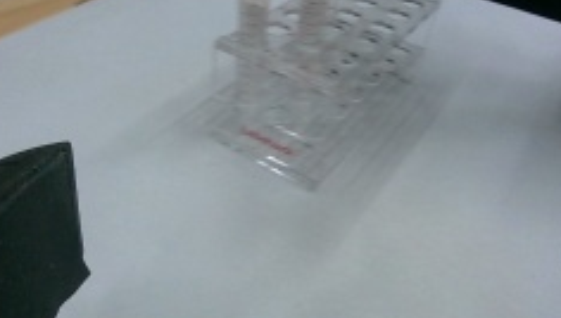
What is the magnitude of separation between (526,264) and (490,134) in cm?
11.5

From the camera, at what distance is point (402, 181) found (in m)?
0.325

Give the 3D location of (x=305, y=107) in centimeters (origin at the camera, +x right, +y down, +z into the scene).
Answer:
(1.4, -2.8, 28.3)

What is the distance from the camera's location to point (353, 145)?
1.136ft

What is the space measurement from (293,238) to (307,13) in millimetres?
124

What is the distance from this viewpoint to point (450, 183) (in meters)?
0.328

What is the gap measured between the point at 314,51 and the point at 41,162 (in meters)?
0.234

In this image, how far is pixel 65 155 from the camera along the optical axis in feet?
0.268

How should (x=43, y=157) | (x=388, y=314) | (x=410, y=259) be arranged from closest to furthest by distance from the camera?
(x=43, y=157) → (x=388, y=314) → (x=410, y=259)

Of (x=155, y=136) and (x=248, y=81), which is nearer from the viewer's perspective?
(x=248, y=81)

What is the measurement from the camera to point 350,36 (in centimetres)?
31.4

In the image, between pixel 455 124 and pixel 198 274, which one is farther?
pixel 455 124

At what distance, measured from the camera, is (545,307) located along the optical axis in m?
0.265

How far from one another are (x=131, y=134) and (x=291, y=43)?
0.118 meters

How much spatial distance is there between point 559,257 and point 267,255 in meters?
0.165

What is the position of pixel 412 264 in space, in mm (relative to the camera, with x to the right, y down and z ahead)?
(71, 56, 278)

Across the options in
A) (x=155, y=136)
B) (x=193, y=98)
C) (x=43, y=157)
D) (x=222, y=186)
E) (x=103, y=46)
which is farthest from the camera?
(x=103, y=46)

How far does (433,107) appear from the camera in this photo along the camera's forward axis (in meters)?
0.388

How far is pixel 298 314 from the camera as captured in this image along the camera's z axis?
0.817 ft

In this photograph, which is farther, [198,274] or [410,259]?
[410,259]

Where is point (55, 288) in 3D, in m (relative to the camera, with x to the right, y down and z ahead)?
(-0.035, 0.020, 0.081)

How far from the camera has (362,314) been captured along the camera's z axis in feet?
0.829
